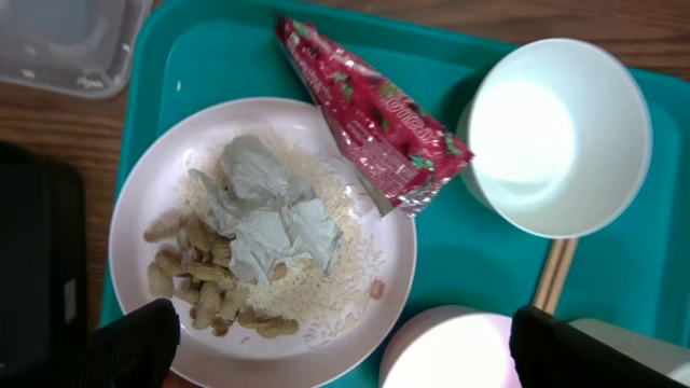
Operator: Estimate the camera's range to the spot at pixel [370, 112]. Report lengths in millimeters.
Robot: 194 millimeters
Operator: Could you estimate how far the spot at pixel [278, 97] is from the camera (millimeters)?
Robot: 233 millimeters
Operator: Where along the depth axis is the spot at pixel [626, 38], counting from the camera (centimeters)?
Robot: 26.5 centimeters
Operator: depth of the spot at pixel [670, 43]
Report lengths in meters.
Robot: 0.270 meters
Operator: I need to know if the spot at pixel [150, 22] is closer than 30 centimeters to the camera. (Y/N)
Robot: Y
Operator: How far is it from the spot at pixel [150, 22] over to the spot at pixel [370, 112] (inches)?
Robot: 5.7 inches
